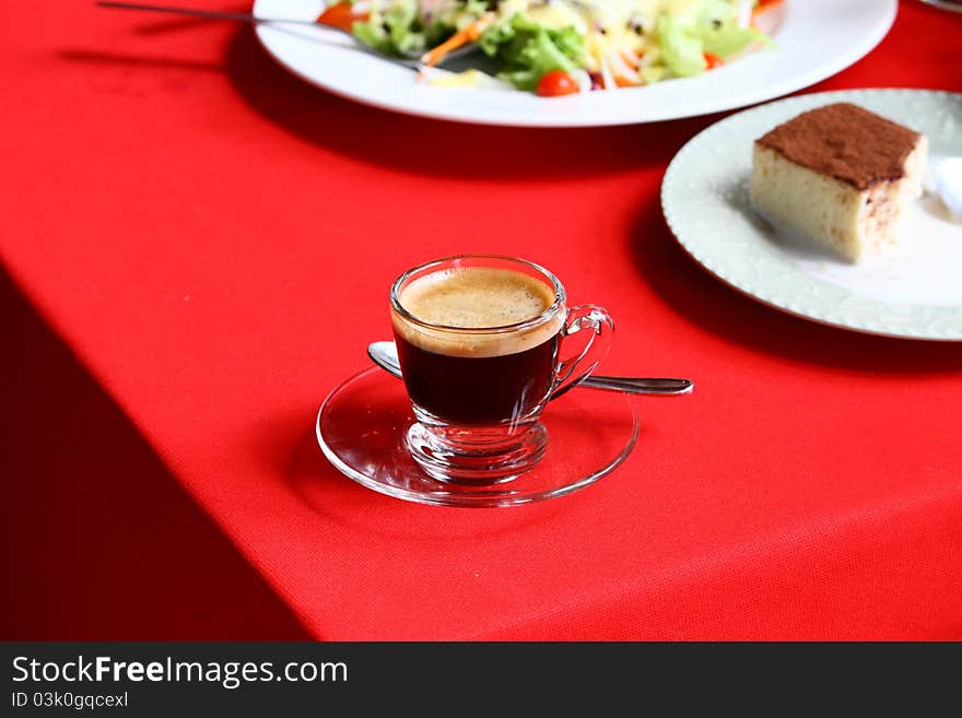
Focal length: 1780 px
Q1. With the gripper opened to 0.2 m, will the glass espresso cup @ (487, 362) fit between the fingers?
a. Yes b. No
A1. a

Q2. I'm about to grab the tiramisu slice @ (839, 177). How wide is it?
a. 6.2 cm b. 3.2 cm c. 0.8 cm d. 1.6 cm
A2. a

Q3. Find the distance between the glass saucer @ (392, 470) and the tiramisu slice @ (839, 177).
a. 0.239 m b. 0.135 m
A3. a

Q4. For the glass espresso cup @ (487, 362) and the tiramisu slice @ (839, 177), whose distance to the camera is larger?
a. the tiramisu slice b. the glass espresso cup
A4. a

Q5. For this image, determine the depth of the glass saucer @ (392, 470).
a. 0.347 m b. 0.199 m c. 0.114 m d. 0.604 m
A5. d

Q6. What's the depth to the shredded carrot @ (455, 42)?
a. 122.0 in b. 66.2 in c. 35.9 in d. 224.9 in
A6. c

